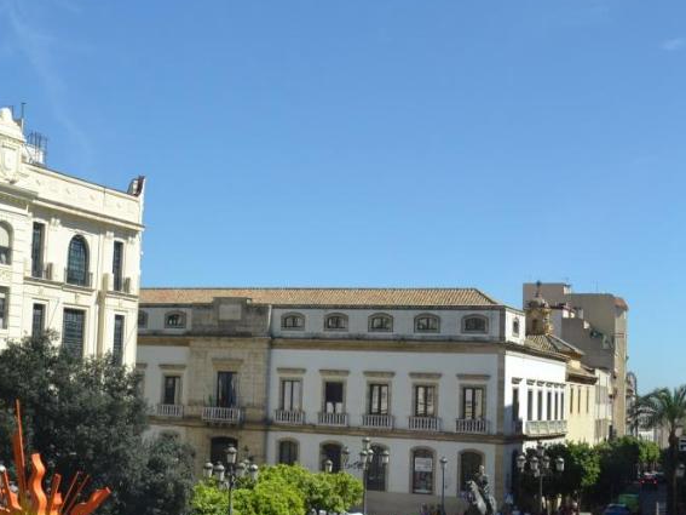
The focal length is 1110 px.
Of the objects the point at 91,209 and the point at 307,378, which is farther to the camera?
the point at 307,378

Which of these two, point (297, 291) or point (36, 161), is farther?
point (297, 291)

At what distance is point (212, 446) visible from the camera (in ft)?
191

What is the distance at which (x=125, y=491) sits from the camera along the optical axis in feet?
100

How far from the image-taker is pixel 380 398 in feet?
185

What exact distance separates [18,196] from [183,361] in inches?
863

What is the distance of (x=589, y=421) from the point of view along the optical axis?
77.0 meters

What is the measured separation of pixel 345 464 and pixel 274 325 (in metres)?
8.23

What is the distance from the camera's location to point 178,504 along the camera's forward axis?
31987 millimetres

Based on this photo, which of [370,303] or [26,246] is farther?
[370,303]

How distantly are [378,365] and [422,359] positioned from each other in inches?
92.0

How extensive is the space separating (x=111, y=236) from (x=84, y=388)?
609 inches

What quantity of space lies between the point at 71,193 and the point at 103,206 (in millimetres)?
2006

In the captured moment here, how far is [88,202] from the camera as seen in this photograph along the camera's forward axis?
4364cm

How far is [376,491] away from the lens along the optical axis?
55033mm

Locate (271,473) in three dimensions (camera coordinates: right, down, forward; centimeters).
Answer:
(-284, 849, 4390)

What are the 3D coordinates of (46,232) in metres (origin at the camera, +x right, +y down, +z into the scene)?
(-11.20, -0.96, 41.27)

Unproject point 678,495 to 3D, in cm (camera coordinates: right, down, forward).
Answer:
(1824, 1302, 6337)

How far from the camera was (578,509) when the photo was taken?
59712mm

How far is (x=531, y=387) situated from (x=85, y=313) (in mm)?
25733

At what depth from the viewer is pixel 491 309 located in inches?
2151
